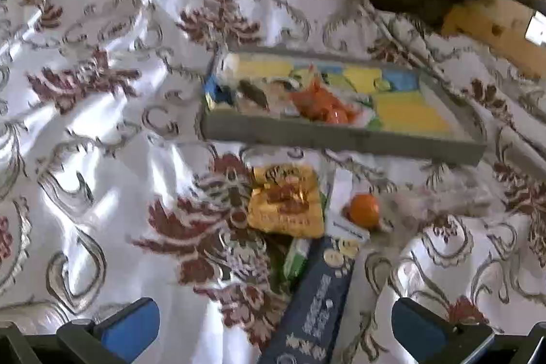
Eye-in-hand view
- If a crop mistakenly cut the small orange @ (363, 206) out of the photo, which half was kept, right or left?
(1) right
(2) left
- (2) left
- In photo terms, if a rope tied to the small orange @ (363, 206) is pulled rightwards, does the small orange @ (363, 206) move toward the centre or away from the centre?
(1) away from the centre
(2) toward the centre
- (1) away from the centre
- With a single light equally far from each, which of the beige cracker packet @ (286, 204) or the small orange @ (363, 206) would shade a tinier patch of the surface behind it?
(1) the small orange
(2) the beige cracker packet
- (1) the small orange
